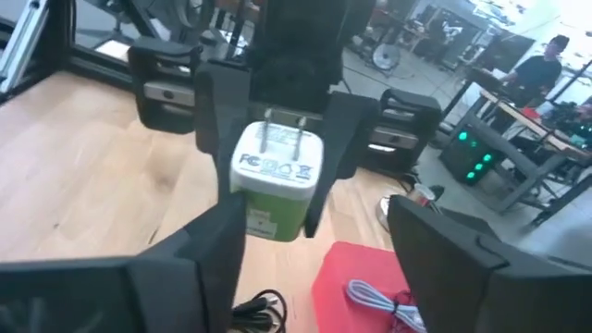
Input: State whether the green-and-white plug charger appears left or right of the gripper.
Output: left
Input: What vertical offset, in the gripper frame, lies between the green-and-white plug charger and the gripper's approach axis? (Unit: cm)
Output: up by 1.8cm
